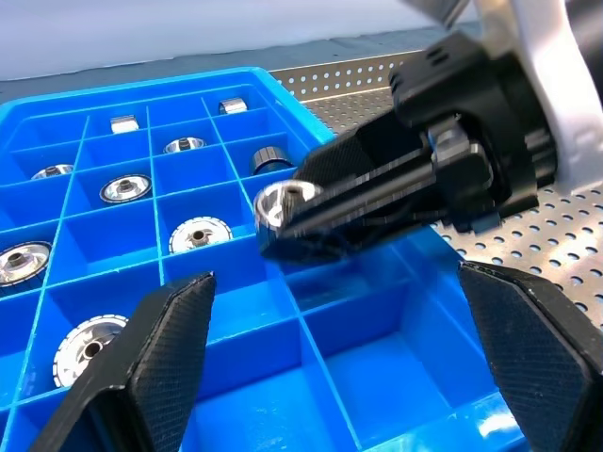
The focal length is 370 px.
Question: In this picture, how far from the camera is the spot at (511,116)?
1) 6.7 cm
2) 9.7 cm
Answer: 2) 9.7 cm

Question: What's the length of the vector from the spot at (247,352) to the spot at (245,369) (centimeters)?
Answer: 1.1 cm

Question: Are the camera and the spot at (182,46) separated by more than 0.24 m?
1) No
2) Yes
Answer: 2) Yes

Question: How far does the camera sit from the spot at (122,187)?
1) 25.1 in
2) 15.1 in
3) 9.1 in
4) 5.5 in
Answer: 3) 9.1 in

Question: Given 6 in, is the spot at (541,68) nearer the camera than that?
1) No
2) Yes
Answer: 2) Yes

